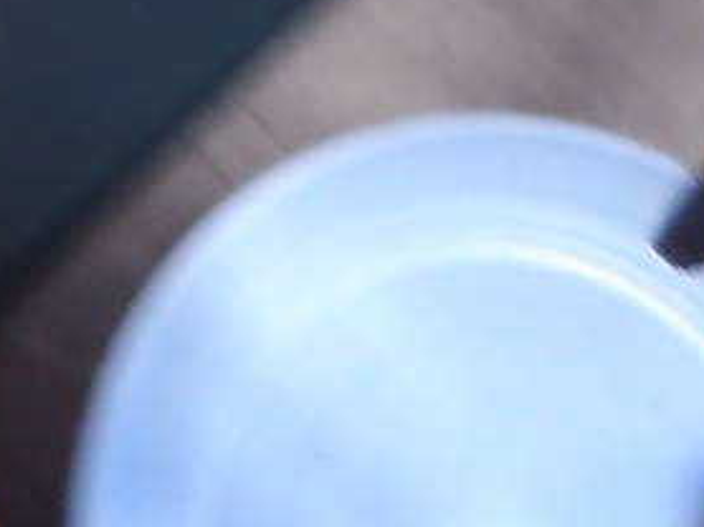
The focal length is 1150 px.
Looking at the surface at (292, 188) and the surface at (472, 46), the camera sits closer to the surface at (292, 188).
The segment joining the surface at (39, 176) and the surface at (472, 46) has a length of 0.162 metres.
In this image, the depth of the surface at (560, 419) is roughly 0.287 metres.
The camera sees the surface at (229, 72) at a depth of 0.414 metres.
